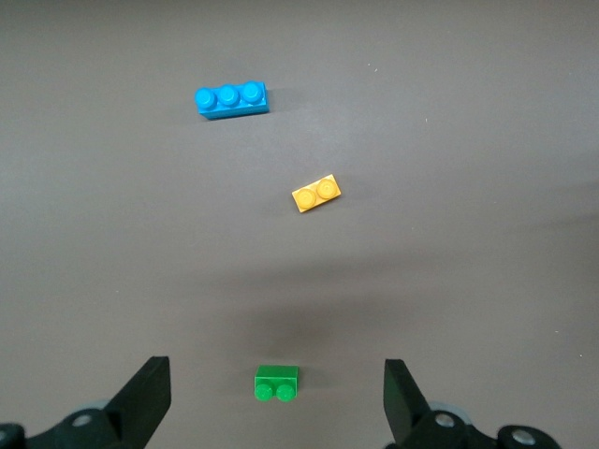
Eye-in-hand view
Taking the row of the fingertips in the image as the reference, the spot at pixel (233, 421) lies below it.
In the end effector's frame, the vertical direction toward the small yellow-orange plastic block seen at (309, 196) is up.
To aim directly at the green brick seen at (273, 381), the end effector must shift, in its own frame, down.
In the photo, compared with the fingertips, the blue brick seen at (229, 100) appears higher.
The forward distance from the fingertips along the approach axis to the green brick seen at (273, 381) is 13.7 inches.
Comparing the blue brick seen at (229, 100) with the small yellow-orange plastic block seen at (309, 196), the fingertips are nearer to the small yellow-orange plastic block.
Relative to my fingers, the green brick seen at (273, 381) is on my left.
